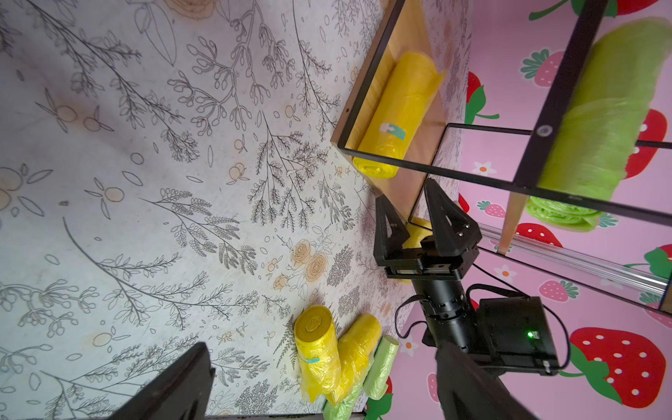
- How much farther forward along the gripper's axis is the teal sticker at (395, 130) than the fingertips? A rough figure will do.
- Roughly 20 cm.
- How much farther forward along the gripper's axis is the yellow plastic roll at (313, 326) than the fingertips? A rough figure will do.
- Roughly 14 cm.
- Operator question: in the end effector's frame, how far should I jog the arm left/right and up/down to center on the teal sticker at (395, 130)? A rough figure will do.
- 7 cm right / 5 cm up.
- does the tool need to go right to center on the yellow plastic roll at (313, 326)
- No.
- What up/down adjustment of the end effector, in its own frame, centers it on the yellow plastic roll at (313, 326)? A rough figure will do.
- 15 cm down.
